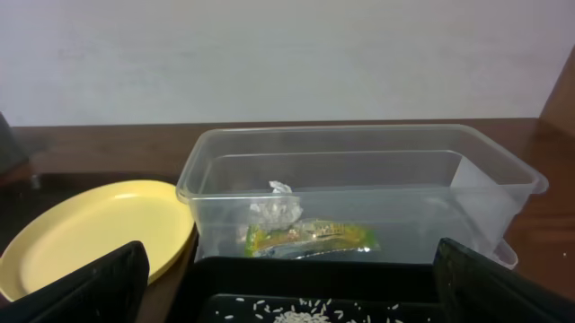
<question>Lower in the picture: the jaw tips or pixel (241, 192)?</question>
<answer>the jaw tips</answer>
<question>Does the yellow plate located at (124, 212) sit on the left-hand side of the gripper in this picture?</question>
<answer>yes</answer>
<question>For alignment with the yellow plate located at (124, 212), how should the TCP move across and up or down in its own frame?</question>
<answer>left 205 millimeters / down 141 millimeters</answer>
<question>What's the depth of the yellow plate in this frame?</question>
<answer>367 millimeters</answer>
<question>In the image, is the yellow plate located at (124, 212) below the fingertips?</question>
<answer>no</answer>
